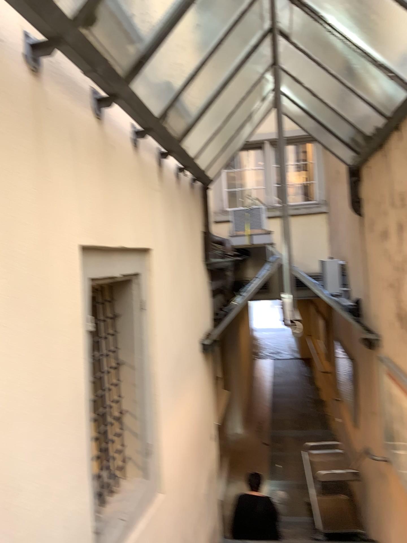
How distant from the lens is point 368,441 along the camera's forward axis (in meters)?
4.58

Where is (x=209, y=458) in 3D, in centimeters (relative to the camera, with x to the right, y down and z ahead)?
(6, 207, 498)

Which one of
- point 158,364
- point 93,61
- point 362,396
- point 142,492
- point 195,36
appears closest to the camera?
point 93,61

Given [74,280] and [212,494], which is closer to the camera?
[74,280]

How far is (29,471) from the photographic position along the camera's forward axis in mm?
1543

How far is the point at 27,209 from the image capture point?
5.23 feet

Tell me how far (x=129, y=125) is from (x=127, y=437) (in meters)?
1.99

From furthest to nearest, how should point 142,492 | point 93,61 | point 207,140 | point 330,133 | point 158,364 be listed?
point 330,133 > point 207,140 > point 158,364 > point 142,492 > point 93,61

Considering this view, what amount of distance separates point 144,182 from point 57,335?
1.52 metres

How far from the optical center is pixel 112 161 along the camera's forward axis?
2.46m

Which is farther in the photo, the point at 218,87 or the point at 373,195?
the point at 373,195

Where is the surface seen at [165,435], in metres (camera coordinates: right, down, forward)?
(-0.28, 1.20, 3.30)

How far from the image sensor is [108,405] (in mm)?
2836

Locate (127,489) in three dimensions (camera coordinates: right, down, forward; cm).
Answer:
(-48, 136, 281)

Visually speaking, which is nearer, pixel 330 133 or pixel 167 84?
pixel 167 84

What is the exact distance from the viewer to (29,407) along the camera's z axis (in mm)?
1557

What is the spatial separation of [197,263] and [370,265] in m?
1.74

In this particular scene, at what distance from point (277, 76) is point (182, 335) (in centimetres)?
232

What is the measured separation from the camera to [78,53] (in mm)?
1812

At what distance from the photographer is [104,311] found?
9.41 feet

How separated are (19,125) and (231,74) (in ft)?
6.89

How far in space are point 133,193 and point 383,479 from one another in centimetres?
342

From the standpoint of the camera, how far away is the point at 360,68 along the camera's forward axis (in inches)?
111
